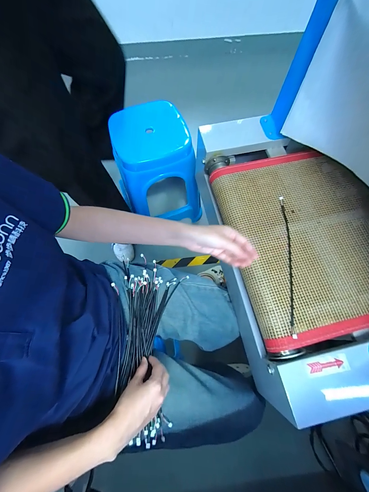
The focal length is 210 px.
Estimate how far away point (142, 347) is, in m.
0.393
